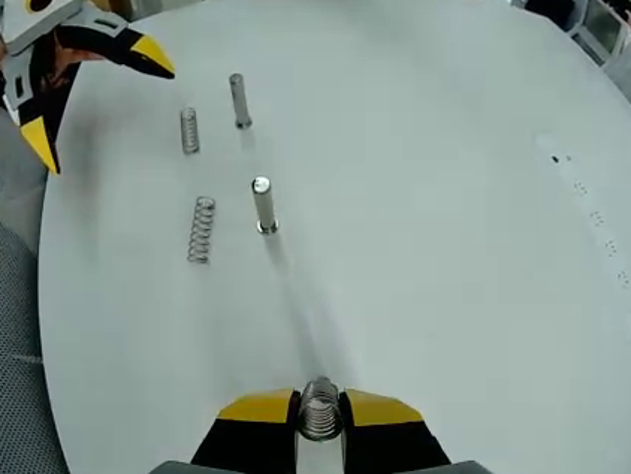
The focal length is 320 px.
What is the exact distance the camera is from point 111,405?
16.9 cm

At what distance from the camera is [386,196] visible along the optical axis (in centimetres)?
26.9

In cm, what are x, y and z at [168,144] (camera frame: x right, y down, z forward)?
(-14.5, -9.5, 28.4)

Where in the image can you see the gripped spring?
[320,410]

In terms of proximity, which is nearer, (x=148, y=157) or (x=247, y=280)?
(x=247, y=280)

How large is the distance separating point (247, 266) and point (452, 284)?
16.0cm

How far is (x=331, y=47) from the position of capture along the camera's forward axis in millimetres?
384

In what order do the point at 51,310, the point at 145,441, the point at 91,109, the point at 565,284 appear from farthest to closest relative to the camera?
1. the point at 91,109
2. the point at 565,284
3. the point at 51,310
4. the point at 145,441

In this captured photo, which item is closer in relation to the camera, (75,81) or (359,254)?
(359,254)

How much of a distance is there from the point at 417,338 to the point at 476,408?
7.4 centimetres

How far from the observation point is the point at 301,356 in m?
0.20

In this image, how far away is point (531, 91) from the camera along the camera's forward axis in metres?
0.42

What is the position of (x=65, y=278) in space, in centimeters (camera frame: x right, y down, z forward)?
(-21.8, 3.1, 21.2)

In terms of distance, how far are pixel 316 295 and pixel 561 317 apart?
23.5 centimetres

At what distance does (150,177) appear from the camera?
0.867ft

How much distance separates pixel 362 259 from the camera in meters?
0.24

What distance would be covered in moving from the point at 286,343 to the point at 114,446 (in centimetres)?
15.3

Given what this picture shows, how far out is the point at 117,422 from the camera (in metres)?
0.16
